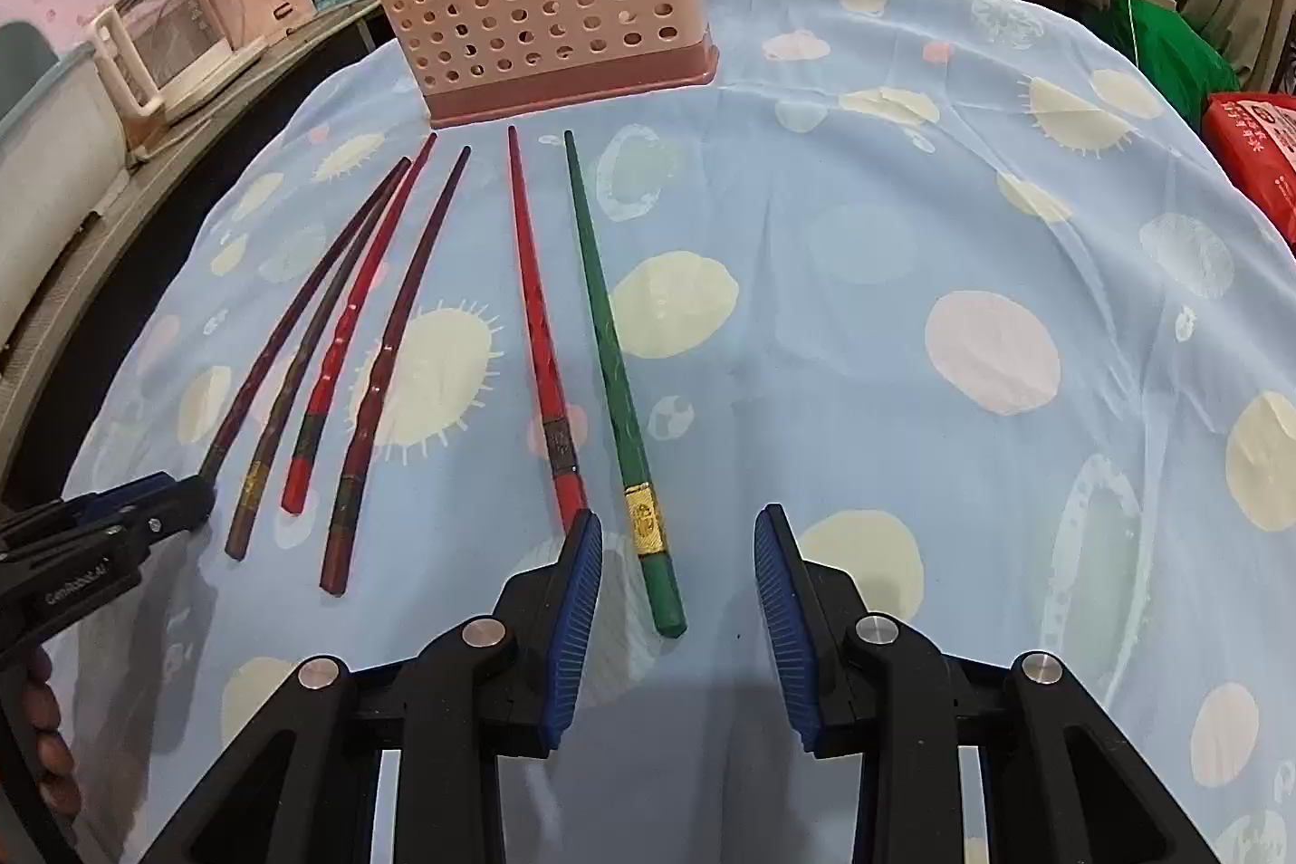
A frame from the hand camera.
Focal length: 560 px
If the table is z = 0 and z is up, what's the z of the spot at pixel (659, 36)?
Its height is 2.9 cm.
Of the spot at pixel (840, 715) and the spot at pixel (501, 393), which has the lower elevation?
It's the spot at pixel (501, 393).
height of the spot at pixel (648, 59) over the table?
It's 1.7 cm up.
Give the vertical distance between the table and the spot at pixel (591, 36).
It's 3.7 cm up.
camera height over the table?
The camera is at 13.6 cm.
